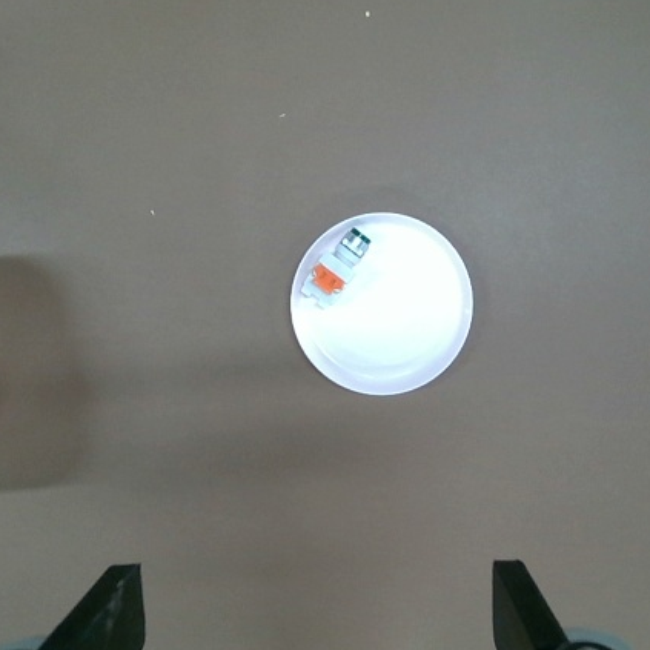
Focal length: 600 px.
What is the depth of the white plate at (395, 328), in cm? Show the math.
Actual size ≈ 18.5 cm
Opposite edges: (381, 212), (381, 394)
Size in the image = 394 − 212 = 182 px
Distance from the camera = focal length × actual size / size in the image = 600 × 18.5 / 182 = 61.0 cm
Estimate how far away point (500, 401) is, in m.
0.63
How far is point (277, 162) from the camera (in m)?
0.61
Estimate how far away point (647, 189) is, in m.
0.59
